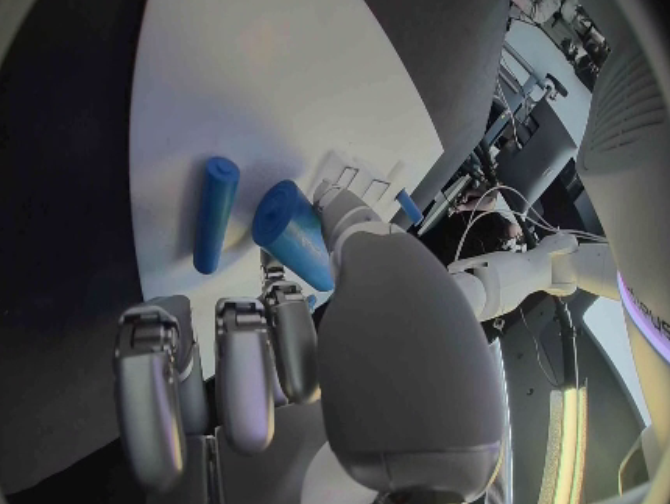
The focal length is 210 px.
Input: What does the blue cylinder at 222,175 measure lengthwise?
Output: It's about 4.7 cm long.
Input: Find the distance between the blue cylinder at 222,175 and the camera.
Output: The camera is 7.0 cm from the blue cylinder at 222,175.
